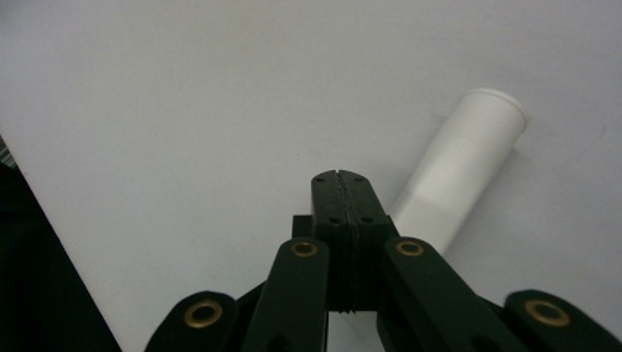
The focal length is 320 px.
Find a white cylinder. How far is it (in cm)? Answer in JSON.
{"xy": [458, 167], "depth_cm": 10.3}
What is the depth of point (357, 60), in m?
0.15
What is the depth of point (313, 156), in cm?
13.9
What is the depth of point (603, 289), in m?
0.10
